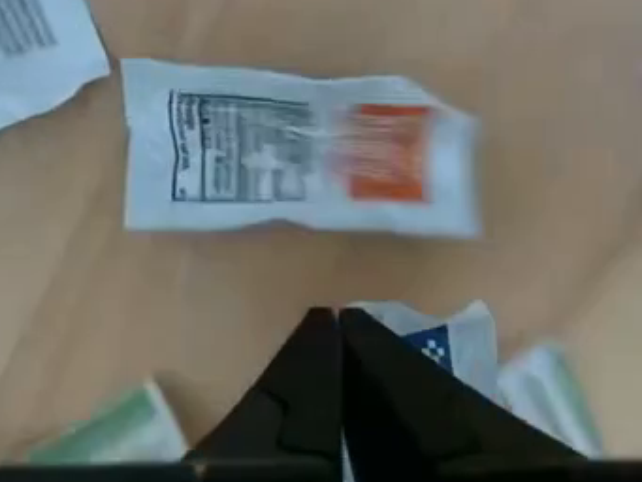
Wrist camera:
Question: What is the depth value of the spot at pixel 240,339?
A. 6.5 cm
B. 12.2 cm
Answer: B

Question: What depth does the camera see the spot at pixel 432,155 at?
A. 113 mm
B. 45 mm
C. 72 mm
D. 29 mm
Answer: A

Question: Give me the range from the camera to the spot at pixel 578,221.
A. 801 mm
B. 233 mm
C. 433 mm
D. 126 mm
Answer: D

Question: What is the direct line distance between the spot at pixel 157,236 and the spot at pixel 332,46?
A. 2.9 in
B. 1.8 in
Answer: B

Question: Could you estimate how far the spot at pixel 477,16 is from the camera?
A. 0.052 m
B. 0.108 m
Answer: B

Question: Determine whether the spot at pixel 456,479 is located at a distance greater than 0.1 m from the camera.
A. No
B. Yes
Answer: A

